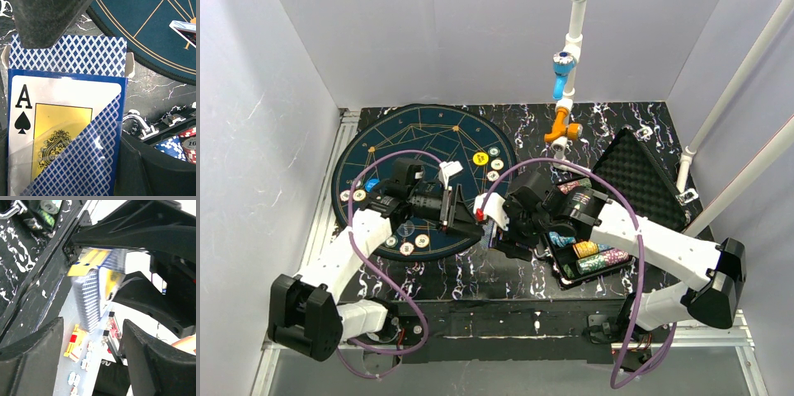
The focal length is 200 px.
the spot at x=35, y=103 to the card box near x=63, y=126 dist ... 2.0 centimetres
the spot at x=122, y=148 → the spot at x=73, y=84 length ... 4.2 centimetres
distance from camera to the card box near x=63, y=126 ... 10.7 centimetres
